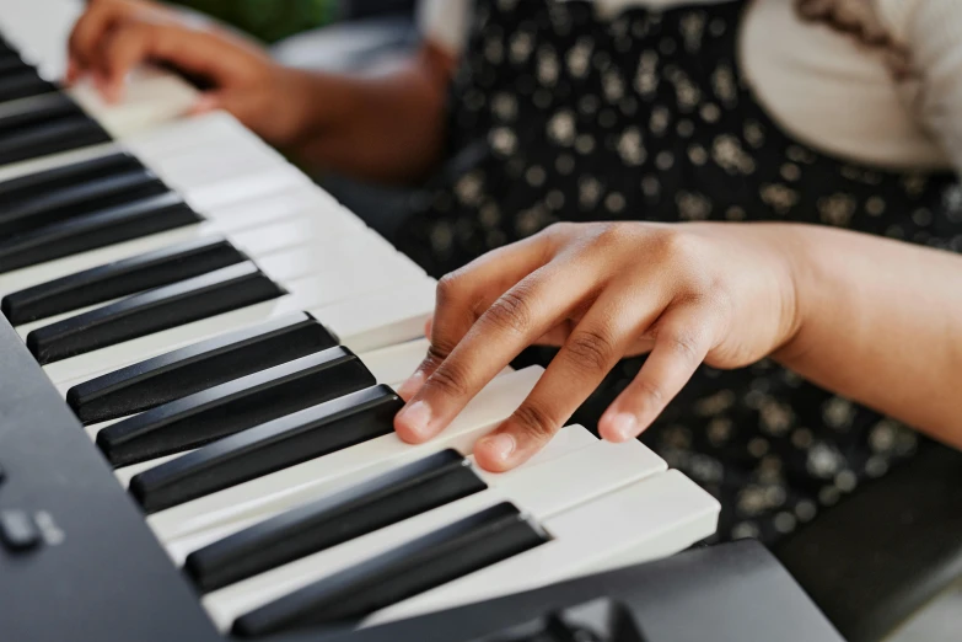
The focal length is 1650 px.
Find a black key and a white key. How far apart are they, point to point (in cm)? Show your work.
Black key: at (398, 574), depth ~ 40.6 cm
White key: at (512, 486), depth ~ 43.6 cm
Offset in the image plane ~ 3.4 cm
Depth offset = 43.6 - 40.6 = 3.0 cm
Straight-line distance = sqrt(offset in the image plane**2 + depth offset**2) = sqrt(3.4**2 + 3.0**2) = 4.5 cm
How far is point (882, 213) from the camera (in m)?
0.652
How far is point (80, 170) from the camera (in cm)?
60.4
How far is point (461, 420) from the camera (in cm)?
46.0
